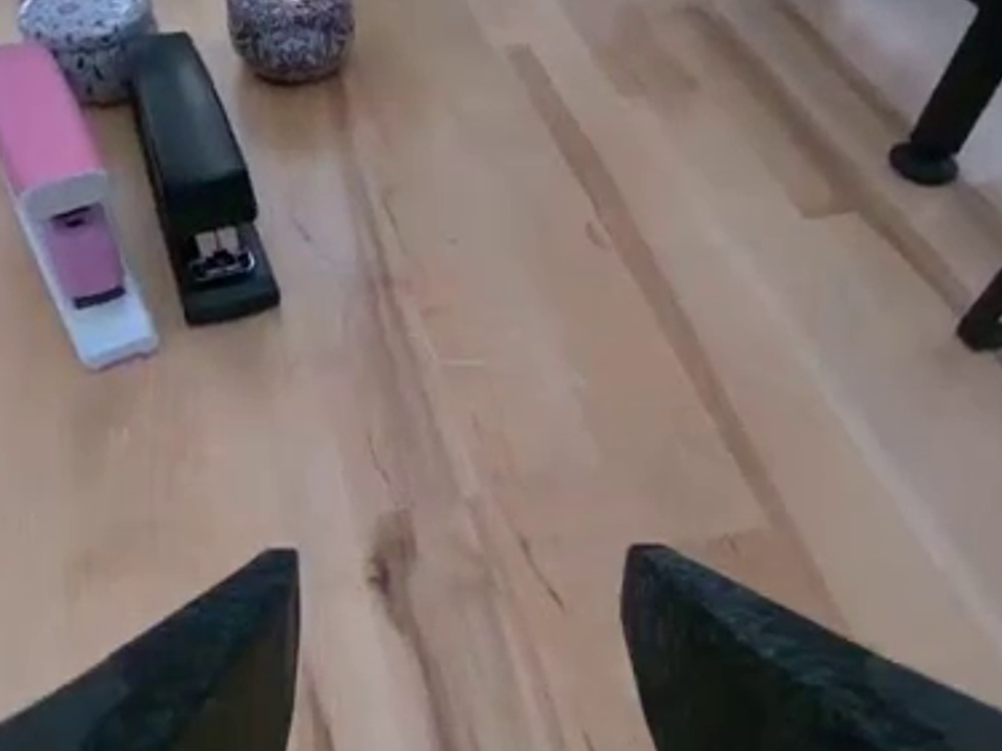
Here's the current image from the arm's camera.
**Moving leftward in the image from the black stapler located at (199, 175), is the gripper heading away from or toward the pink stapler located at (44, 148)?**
Toward.

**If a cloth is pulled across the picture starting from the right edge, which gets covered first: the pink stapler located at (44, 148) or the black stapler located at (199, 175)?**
The black stapler.

